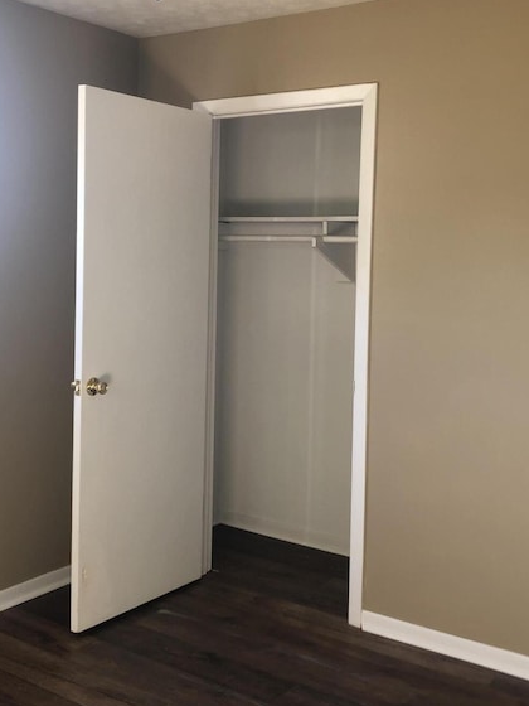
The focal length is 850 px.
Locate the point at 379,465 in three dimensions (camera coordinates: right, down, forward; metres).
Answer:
(0.45, 0.44, 3.40)

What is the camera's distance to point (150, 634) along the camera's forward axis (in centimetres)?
333

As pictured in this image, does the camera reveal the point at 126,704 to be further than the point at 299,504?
No

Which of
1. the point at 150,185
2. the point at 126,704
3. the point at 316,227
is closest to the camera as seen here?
the point at 126,704

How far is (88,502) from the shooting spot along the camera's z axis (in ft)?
10.6

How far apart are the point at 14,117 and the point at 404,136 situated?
155 cm

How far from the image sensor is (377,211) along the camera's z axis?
3.34 metres

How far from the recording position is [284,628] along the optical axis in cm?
346

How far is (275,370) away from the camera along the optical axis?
4.51 metres

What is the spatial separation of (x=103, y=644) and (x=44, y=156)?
195 centimetres

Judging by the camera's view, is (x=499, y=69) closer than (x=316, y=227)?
Yes

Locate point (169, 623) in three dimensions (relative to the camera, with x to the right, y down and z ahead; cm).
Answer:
(-38, 107, 344)

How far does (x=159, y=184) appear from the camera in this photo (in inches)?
134

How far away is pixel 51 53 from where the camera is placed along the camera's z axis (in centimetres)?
347

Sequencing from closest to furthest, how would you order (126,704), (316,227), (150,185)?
(126,704), (150,185), (316,227)

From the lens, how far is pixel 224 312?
465 cm

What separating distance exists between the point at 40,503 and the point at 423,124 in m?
2.21

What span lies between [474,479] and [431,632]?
62cm

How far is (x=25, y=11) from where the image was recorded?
3.33 metres

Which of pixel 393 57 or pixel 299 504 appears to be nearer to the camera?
pixel 393 57

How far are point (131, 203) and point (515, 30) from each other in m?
1.54

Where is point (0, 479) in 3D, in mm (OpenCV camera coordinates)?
(-1068, 512, 3440)

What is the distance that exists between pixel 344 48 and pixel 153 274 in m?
1.18
